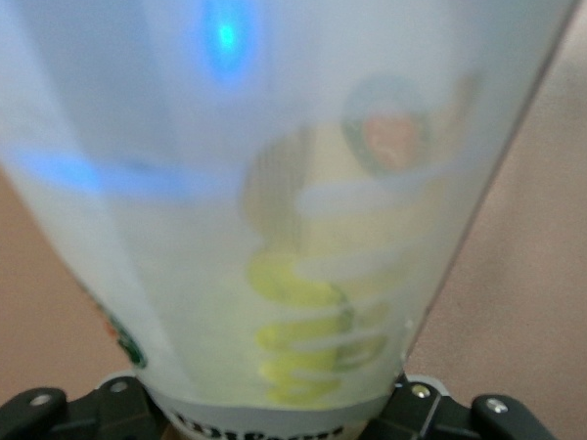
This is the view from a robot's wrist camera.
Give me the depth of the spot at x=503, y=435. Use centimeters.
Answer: around 9.1 centimeters
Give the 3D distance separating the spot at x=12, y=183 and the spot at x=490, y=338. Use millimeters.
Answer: around 312 millimeters
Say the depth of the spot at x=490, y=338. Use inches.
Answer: around 7.1 inches
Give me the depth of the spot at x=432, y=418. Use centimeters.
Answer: around 9.9 centimeters
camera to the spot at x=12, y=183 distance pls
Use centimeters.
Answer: around 26.4 centimeters
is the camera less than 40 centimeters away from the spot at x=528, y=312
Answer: yep
